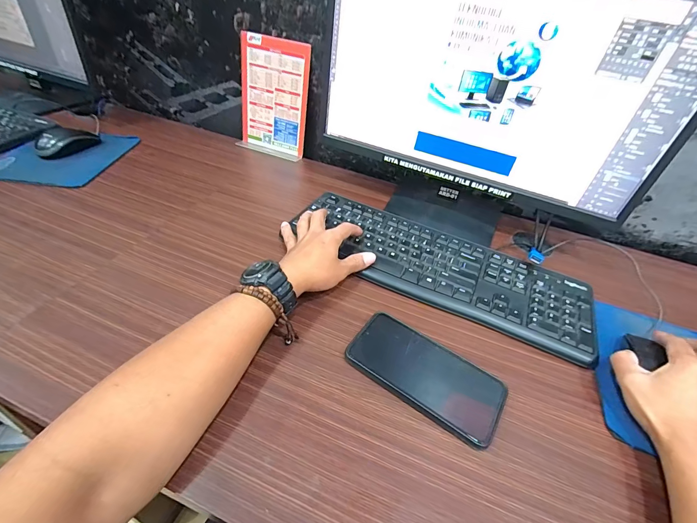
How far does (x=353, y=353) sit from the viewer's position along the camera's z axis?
36.1cm

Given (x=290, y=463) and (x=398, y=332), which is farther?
(x=398, y=332)

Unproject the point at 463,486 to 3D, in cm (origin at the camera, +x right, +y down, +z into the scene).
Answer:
(9.9, 19.3, 28.8)

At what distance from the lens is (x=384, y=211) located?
0.570m

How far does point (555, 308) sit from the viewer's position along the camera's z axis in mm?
433

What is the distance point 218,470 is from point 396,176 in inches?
24.15

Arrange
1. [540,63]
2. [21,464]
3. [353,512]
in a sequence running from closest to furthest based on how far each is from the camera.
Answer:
[21,464], [353,512], [540,63]

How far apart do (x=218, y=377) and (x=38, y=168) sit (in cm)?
58.3

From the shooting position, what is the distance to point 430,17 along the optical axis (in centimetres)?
45.5

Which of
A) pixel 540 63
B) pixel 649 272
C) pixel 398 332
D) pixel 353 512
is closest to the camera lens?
pixel 353 512

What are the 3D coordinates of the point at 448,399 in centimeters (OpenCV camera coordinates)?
(10.1, 13.9, 33.8)

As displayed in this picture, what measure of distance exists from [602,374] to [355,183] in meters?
0.531

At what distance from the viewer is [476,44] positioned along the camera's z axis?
0.448m

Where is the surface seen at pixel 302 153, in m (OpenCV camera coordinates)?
(-0.101, -0.239, 0.740)

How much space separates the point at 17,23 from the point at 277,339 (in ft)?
2.986

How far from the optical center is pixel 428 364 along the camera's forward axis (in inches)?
14.16

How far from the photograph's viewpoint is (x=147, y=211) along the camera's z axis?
52.3 cm

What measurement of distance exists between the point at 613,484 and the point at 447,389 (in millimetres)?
160

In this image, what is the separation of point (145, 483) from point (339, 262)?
0.277 m

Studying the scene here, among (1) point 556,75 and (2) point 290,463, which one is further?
(1) point 556,75

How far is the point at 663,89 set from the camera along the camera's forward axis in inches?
15.57

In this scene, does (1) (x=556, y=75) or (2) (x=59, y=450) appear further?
(1) (x=556, y=75)

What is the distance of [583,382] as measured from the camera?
0.380m
